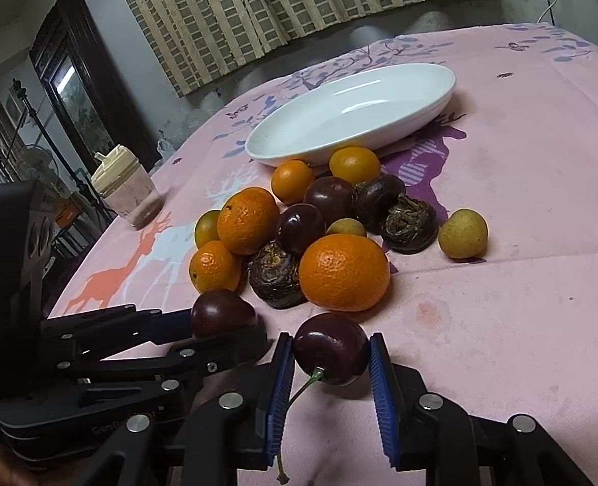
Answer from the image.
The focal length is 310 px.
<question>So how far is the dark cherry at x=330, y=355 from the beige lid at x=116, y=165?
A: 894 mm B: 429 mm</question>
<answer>B: 429 mm</answer>
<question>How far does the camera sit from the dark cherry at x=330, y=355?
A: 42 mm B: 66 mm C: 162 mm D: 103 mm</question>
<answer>D: 103 mm</answer>
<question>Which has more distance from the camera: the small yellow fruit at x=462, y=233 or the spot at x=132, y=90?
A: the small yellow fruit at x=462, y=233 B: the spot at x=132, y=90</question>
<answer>B: the spot at x=132, y=90</answer>
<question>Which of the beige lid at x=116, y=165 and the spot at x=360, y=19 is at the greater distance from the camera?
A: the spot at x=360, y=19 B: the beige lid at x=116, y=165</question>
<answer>A: the spot at x=360, y=19</answer>
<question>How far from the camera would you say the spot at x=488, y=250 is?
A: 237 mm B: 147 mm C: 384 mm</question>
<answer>B: 147 mm</answer>
